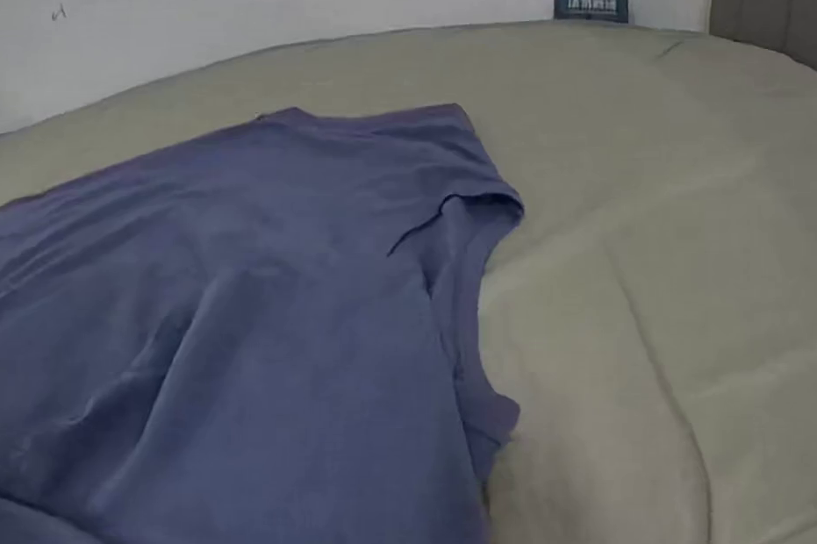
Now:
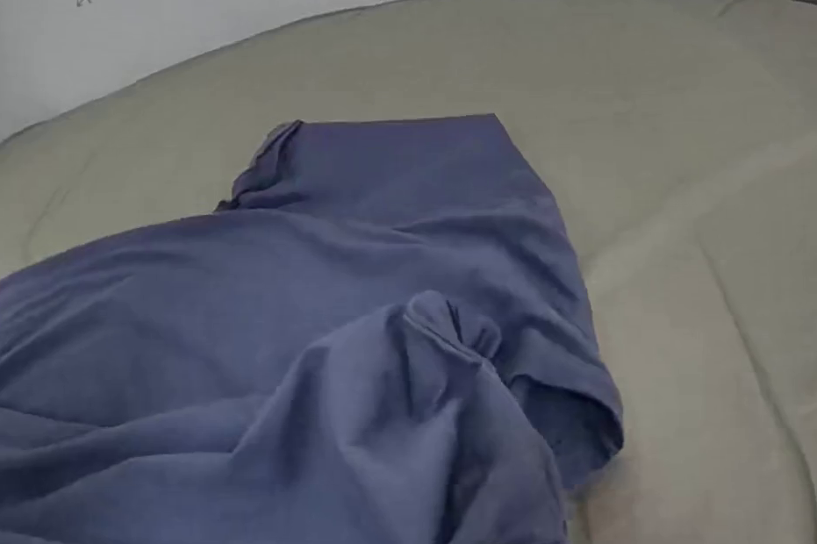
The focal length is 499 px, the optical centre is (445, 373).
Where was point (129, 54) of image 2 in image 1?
[98, 71]
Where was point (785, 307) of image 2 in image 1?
[686, 308]
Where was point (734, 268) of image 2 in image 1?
[639, 275]
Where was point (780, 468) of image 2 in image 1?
[673, 446]
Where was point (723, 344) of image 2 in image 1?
[622, 339]
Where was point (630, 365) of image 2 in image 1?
[532, 356]
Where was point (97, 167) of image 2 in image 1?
[61, 176]
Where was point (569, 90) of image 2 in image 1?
[504, 121]
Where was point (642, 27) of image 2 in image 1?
[584, 65]
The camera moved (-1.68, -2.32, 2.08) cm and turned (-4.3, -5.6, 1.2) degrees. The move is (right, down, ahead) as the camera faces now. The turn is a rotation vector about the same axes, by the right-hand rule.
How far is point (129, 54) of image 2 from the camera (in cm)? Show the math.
Match in image 1: (98, 71)
Lens distortion: too large to triangulate
Depth by eye ≈ 91.7 cm
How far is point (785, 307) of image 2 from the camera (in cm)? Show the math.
Match in image 1: (686, 308)
Lens distortion: too large to triangulate
Depth by eye ≈ 21.2 cm
